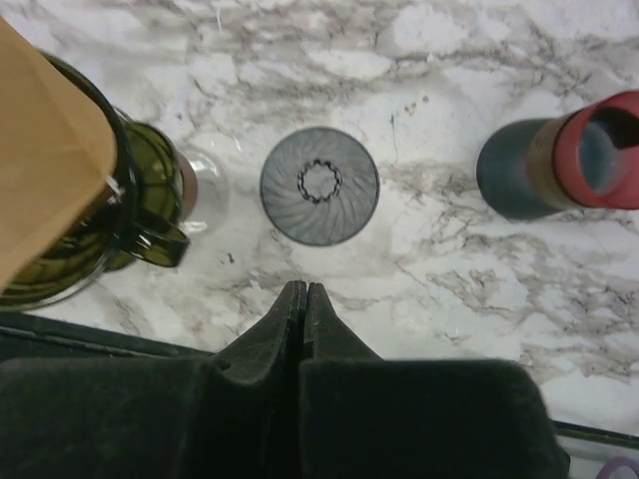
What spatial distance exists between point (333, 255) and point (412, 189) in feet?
0.315

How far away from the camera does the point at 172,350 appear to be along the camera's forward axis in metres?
0.375

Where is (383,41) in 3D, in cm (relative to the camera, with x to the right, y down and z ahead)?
(5.5, -18.2, 35.2)

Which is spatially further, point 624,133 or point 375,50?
point 375,50

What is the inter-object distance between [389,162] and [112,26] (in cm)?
27.9

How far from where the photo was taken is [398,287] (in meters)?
0.372

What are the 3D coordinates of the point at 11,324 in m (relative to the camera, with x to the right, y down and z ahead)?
(-0.298, 0.079, 0.371)

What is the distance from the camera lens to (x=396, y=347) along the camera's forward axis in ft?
1.236

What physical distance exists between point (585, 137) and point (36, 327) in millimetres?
484

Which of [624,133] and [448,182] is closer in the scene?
[624,133]

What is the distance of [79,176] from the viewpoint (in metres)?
0.129

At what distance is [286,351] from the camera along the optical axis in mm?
83

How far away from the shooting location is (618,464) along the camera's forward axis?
389 mm

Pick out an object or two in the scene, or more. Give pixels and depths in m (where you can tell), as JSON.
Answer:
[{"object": "red-topped dark cylinder", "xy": [560, 159], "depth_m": 0.251}, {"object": "green glass dripper", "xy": [149, 186]}, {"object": "grey ribbed disc", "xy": [319, 186], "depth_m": 0.359}]

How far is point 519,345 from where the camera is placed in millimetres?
378

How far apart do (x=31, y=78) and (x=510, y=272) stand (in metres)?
0.378

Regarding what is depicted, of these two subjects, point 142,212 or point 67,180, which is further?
point 142,212

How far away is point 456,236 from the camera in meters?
0.368
